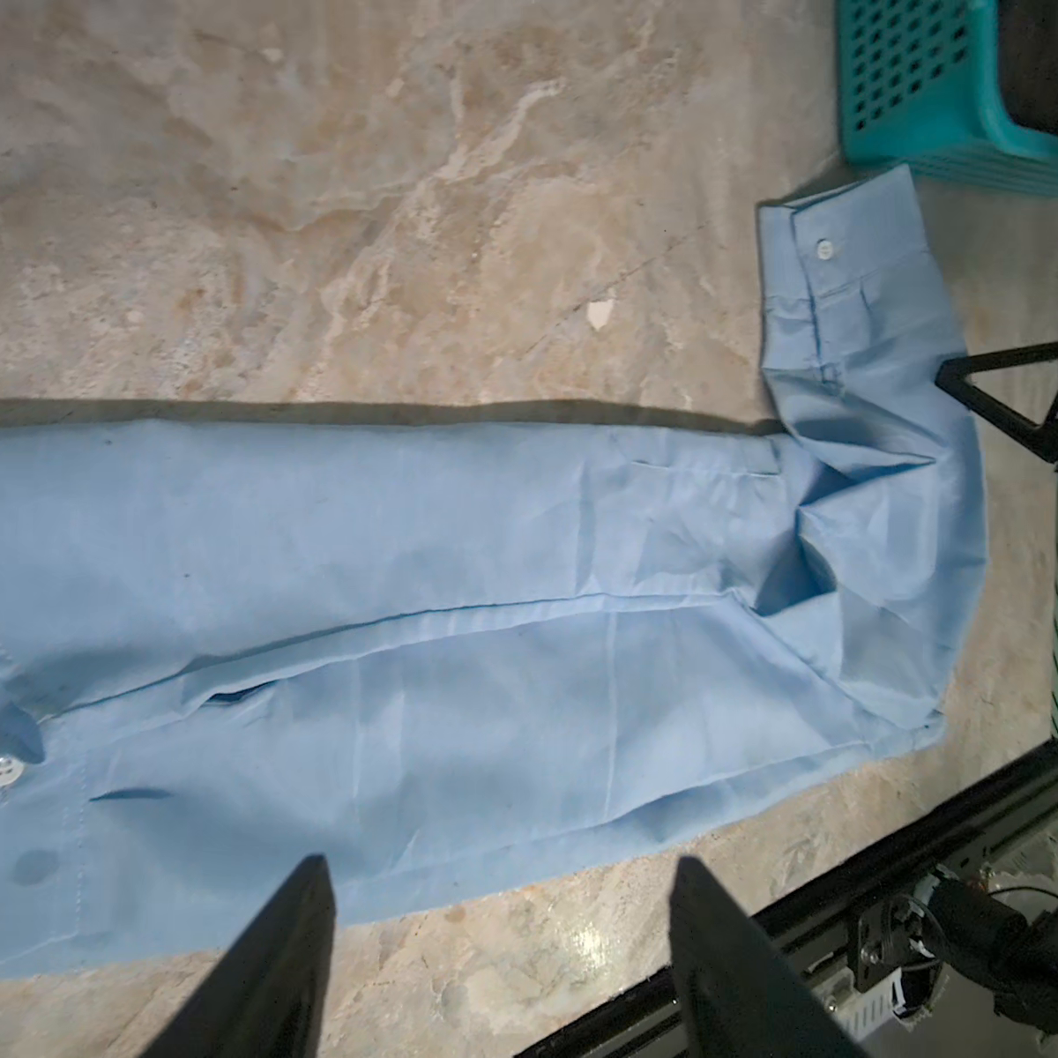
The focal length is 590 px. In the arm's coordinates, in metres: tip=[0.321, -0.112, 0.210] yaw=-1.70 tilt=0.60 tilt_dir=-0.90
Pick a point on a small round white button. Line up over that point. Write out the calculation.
Small round white button: at (823, 248)
Spot straight below the gripper: (312, 645)
Gap right in the image ~ 0.330 m
Gap up in the image ~ 0.218 m
Image right, in the arm's axes = (cos(yaw), sin(yaw)) = (cos(-1.70), sin(-1.70)) = (-0.129, -0.992)
Image up, in the arm's axes = (-sin(yaw), cos(yaw)) = (0.992, -0.129)
Move = gap right * image right + gap up * image up = 0.330 * (-0.129, -0.992) + 0.218 * (0.992, -0.129) = (0.174, -0.355) m
New position = tip + move = (0.321, -0.112) + (0.174, -0.355) = (0.495, -0.467) m
Length of the move = sqrt(0.174**2 + (-0.355)**2) = 0.395 m
Already lined up (within 0.02 m)? 0.395 >= 0.02, so no
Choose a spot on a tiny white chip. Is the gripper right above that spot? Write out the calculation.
Tiny white chip: at (600, 314)
Spot straight below the gripper: (312, 645)
Gap right in the image ~ 0.163 m
Gap up in the image ~ 0.160 m
Image right, in the arm's axes = (cos(yaw), sin(yaw)) = (cos(-1.70), sin(-1.70)) = (-0.129, -0.992)
Image up, in the arm's axes = (-sin(yaw), cos(yaw)) = (0.992, -0.129)
Move = gap right * image right + gap up * image up = 0.163 * (-0.129, -0.992) + 0.160 * (0.992, -0.129) = (0.138, -0.182) m
New position = tip + move = (0.321, -0.112) + (0.138, -0.182) = (0.459, -0.294) m
Length of the move = sqrt(0.138**2 + (-0.182)**2) = 0.228 m
Lined up (within 0.02 m)? 0.228 >= 0.02, so no
